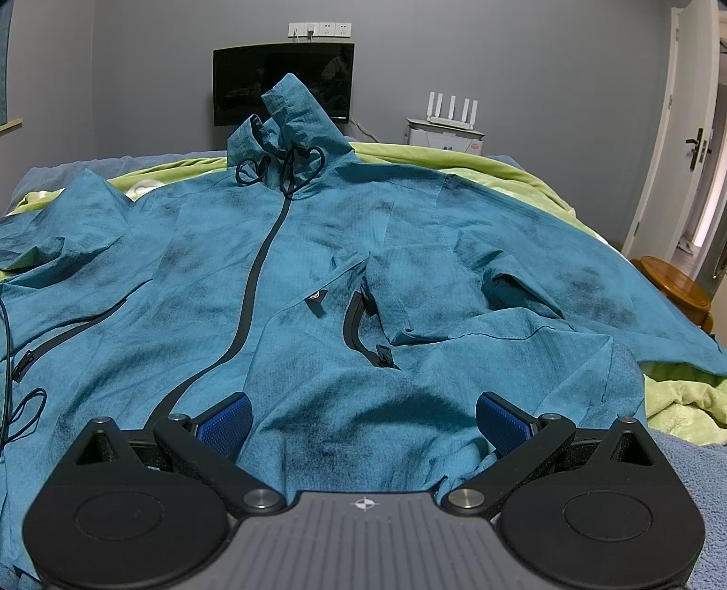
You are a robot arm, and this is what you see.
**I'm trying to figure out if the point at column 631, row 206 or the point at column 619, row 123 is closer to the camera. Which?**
point at column 619, row 123

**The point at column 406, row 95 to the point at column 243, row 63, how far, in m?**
0.99

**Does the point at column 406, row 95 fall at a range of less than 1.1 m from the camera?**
Nope

